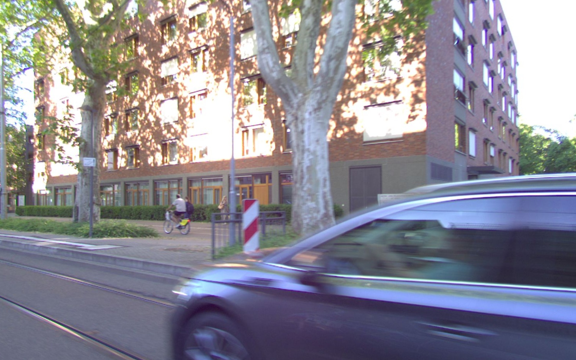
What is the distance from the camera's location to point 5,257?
10623 mm

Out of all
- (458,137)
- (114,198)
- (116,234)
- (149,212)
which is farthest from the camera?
(114,198)

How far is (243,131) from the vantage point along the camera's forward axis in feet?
81.6

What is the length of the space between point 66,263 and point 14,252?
3719 millimetres

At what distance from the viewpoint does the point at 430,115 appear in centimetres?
1924

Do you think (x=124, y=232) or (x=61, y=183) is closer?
(x=124, y=232)

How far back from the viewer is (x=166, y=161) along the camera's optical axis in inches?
1171

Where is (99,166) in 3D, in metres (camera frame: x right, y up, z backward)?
(-7.68, 0.56, -15.12)

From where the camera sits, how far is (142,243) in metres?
12.1

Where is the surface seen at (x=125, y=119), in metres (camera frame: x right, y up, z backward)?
(-14.03, 5.08, -32.51)

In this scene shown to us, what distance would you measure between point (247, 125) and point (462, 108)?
44.0 ft

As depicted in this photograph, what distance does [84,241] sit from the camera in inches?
492

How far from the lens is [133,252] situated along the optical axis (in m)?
8.96

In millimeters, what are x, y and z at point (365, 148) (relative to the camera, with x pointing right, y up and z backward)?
(3892, 1547, -20145)

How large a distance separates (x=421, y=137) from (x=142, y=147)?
2181cm

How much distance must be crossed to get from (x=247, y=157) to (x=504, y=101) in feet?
106

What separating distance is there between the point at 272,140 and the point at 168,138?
9.91 metres

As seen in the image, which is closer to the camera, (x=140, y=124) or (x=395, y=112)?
(x=395, y=112)

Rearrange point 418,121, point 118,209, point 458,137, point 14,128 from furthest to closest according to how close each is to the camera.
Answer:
point 14,128, point 118,209, point 458,137, point 418,121

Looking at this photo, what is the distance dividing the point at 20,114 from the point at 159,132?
128 ft

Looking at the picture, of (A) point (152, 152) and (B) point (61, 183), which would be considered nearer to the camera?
(A) point (152, 152)

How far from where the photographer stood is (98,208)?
48.5 ft

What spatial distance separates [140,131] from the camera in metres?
31.1
